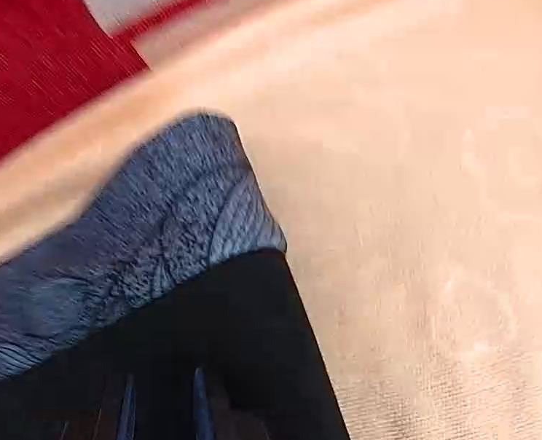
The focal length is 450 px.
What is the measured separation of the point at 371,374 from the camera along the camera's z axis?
0.17 m

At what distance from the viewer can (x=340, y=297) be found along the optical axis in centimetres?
17.7

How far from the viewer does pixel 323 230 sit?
0.18 metres

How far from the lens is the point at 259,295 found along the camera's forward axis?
13.9 centimetres

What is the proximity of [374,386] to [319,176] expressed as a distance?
0.09 metres

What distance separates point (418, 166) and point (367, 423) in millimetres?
104

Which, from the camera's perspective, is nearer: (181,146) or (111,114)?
(181,146)

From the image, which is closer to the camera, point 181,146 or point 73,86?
point 181,146

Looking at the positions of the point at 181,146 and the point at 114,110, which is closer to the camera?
the point at 181,146

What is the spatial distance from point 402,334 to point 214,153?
0.324 ft

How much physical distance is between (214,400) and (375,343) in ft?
0.28

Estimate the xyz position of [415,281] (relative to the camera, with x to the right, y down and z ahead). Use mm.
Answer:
(58, 23, 171)

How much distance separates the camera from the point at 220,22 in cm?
20.9

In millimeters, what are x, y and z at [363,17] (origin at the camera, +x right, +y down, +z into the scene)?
(49, -96, 198)

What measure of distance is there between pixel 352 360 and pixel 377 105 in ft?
0.35

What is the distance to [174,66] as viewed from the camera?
8.56 inches

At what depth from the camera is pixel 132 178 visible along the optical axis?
0.16 metres

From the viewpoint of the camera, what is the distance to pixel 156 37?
0.21 metres

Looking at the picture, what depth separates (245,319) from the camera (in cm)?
13.7

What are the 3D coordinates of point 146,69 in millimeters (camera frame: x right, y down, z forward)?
(-62, -81, 221)

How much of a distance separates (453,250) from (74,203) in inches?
7.40
